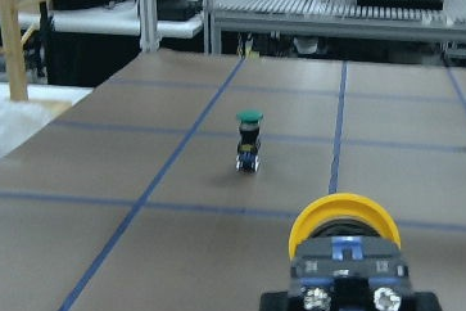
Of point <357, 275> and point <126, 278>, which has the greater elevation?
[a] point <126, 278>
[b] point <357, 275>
b

